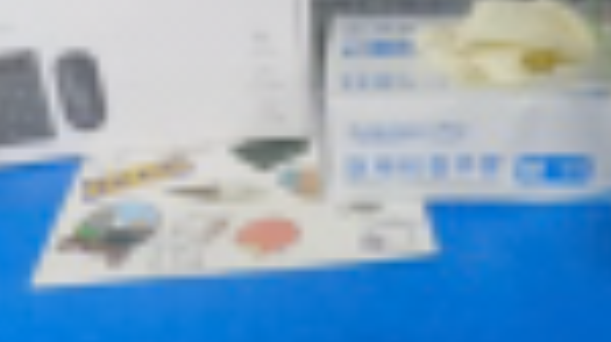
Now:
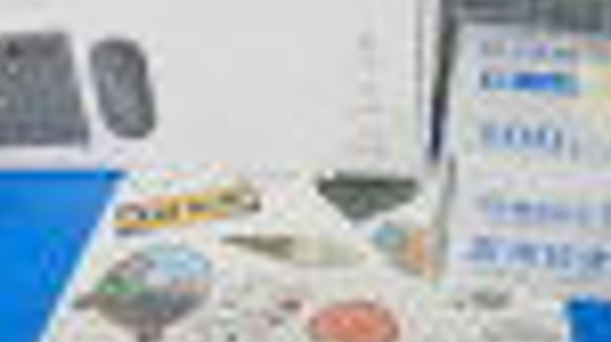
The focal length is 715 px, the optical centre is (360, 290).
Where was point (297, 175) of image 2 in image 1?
[217, 144]
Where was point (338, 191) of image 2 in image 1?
[248, 152]
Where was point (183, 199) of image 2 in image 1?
[132, 170]
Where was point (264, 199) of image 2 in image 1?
[194, 163]
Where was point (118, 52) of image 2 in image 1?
[74, 64]
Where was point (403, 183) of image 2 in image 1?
[297, 141]
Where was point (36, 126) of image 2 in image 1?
[11, 128]
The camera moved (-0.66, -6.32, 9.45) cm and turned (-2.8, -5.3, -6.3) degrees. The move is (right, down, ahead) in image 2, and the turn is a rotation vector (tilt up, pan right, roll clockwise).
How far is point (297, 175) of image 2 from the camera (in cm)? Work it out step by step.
In image 1: (217, 144)
Lens distortion: small
Without the rotation = (217, 144) rotated by (2.8, 5.3, 6.3) degrees = (302, 98)
Shift in y = 98 - 175 = -77 px
Pixels from centre = 98 - 290 = -192 px
Depth = (focal length * move down - pixels from centre * move ahead) / shift = (715 * (-6.32) - (-192) * 9.45) / (-77) = (-4518.8 - (-1814.4)) / (-77) = -2704.4 / (-77) = 35.1 cm
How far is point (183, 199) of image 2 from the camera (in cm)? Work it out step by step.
In image 1: (132, 170)
Lens distortion: too large to triangulate
Depth by eye ~ 33.0 cm
